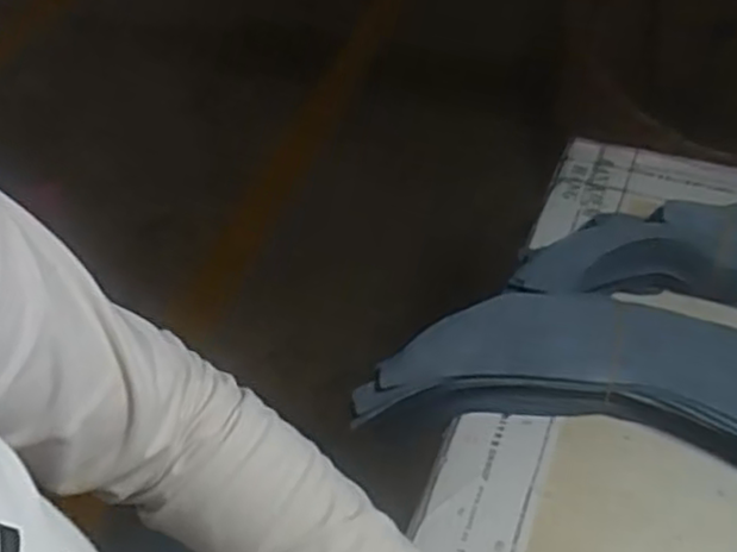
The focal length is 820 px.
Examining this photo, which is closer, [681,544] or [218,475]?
[218,475]

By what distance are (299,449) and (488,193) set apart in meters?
1.776

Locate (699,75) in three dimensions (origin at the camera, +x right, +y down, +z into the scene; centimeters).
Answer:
(67.4, -40.8, 164.4)

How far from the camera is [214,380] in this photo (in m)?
0.407

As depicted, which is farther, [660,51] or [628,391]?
[660,51]

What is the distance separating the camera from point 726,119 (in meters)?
1.698

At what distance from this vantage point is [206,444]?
38.2cm

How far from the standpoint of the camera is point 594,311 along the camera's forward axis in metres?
0.524

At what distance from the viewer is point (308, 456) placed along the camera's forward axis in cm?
40.0

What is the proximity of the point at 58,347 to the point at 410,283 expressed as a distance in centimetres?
208.5

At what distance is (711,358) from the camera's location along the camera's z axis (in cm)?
50.5

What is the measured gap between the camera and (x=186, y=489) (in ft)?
1.240

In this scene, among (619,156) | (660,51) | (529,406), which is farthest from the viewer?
(660,51)

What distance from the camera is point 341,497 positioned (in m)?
0.388

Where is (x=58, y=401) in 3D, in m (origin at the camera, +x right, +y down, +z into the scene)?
(-0.113, 0.046, 0.301)

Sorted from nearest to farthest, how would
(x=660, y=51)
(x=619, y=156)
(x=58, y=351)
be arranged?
1. (x=58, y=351)
2. (x=619, y=156)
3. (x=660, y=51)

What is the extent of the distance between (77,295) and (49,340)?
0.031m

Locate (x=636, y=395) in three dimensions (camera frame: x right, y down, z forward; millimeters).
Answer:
(170, 76, 511)

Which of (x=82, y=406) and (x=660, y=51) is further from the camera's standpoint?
(x=660, y=51)

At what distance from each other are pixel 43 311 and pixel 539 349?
0.327 metres

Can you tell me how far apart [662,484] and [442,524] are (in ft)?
0.472

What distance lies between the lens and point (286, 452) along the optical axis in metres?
0.393

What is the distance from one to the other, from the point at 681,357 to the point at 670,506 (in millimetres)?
93
